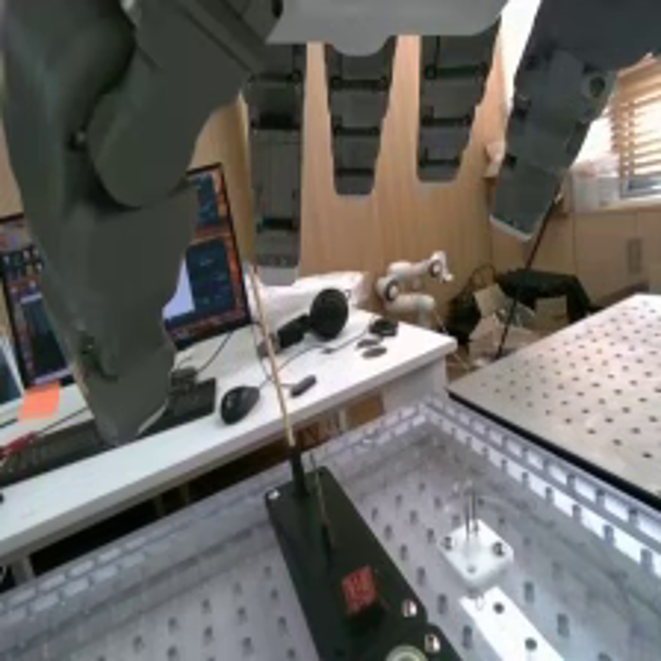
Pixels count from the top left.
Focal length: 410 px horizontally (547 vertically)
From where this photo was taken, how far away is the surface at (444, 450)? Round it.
41 centimeters

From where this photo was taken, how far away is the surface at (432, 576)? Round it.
28 centimeters

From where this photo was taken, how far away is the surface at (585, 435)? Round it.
37 centimeters

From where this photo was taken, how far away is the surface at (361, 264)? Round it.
280 centimeters

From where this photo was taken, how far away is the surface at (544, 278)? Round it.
240 centimeters

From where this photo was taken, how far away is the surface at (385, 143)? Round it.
281 centimeters

